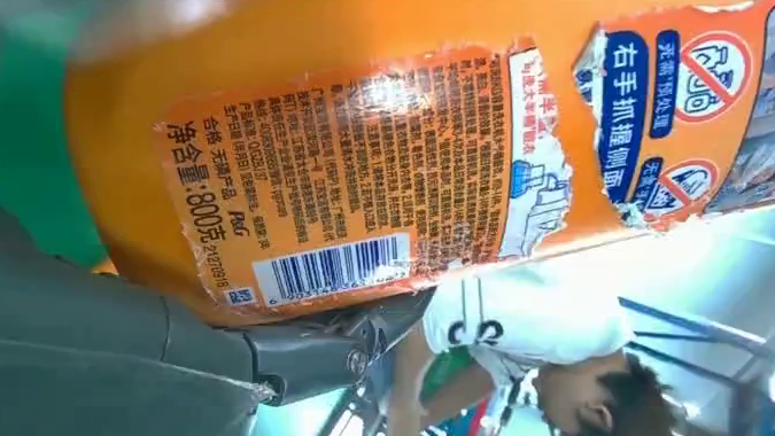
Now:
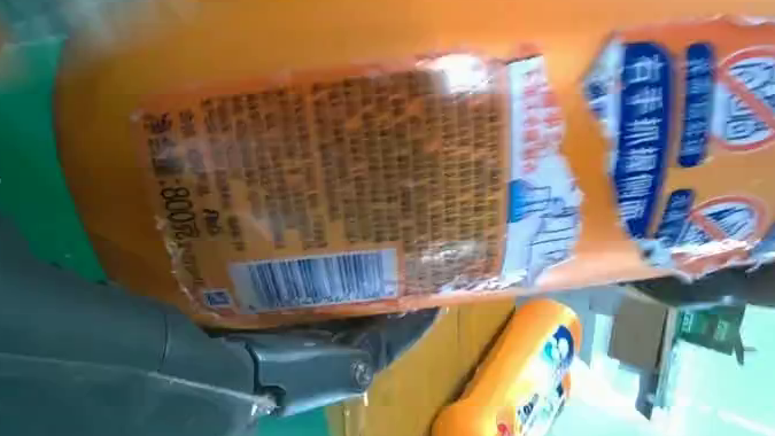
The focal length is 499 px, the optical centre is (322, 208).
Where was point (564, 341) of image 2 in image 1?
hidden
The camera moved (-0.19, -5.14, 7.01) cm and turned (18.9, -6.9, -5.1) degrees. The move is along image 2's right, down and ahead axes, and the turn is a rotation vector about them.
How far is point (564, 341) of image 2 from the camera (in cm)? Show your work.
In image 1: hidden, so can't triangulate
Depth: about 59.3 cm
